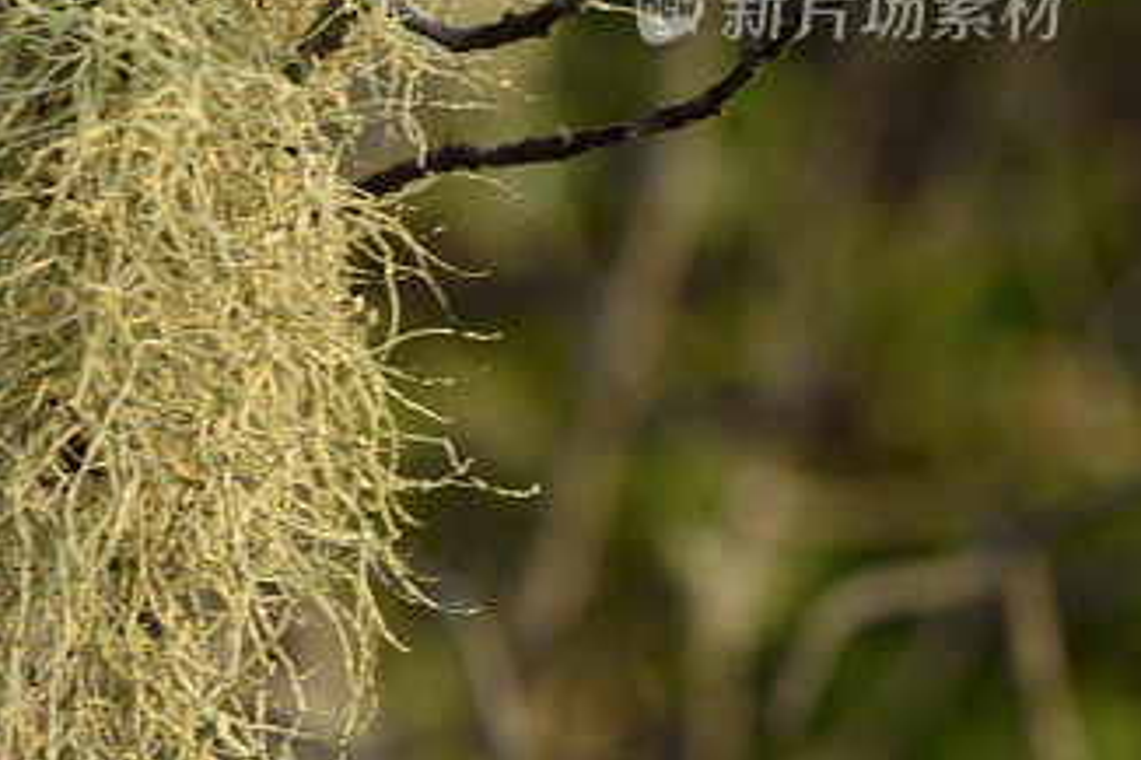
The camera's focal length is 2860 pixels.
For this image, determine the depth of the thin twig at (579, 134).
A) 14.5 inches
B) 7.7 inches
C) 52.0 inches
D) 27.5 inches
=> A
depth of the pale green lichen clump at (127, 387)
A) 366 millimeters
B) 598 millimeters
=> A
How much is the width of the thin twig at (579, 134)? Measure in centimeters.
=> 0.3 centimeters
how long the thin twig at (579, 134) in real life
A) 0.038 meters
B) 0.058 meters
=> B
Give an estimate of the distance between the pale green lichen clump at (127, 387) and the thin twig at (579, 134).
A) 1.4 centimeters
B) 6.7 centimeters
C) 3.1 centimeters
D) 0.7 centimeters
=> B
